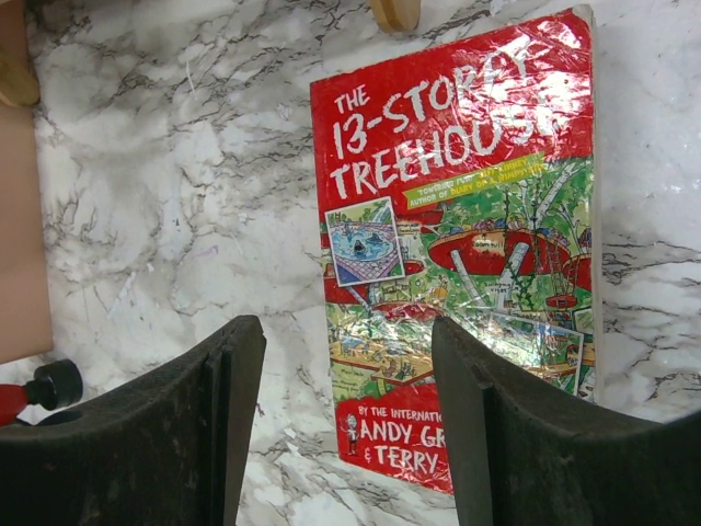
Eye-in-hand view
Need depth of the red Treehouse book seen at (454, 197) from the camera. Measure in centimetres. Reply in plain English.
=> The image puts the red Treehouse book seen at (454, 197) at a depth of 20.2 centimetres.
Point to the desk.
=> (169, 164)
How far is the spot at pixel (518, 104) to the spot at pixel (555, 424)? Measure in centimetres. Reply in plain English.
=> The actual distance between the spot at pixel (518, 104) and the spot at pixel (555, 424) is close to 14.7 centimetres.
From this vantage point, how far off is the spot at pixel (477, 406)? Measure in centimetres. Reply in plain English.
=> Along the camera's viewing axis, the spot at pixel (477, 406) is 8.6 centimetres out.
